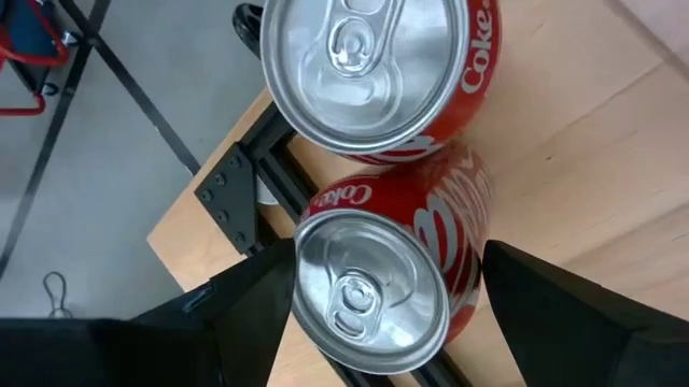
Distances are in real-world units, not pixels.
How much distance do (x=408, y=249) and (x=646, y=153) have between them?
5.93 inches

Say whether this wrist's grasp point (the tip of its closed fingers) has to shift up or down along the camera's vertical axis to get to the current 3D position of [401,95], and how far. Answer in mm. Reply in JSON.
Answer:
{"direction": "up", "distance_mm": 44}

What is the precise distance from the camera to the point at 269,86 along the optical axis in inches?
3.86

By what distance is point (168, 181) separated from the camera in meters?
1.59

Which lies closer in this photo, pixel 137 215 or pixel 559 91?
pixel 559 91

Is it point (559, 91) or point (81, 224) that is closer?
point (559, 91)

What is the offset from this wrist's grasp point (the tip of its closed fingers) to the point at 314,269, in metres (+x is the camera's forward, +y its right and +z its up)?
(0.002, -0.021, -0.004)

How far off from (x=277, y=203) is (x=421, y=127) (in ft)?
0.56

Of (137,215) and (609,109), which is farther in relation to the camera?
(137,215)

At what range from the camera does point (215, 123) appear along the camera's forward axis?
1372mm

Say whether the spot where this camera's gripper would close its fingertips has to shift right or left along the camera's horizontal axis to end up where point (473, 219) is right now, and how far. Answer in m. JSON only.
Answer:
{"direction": "right", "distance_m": 0.035}

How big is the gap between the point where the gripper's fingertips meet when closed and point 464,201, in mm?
40

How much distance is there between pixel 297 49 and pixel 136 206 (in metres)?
1.97

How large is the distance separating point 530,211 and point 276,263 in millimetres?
163

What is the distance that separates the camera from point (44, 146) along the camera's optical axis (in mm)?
1967

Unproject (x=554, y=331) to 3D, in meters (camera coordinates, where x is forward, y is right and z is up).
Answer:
(0.071, 0.043, -0.028)

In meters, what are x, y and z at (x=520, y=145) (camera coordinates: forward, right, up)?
(0.190, 0.094, 0.028)

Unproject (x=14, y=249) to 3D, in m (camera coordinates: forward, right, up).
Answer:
(2.468, -2.382, -0.381)

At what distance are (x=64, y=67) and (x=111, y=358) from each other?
2.26m

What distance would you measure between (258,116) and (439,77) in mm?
190

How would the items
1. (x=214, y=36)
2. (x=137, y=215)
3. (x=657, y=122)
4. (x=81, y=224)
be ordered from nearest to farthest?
(x=657, y=122), (x=214, y=36), (x=137, y=215), (x=81, y=224)

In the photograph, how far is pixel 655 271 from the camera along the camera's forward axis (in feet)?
0.59

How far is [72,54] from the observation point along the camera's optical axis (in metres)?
1.65

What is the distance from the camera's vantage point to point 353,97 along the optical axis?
0.09 m

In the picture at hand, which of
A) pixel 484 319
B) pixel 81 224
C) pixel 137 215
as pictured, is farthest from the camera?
pixel 81 224

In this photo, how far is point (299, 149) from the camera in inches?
9.63

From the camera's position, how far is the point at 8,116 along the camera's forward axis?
2.05 m
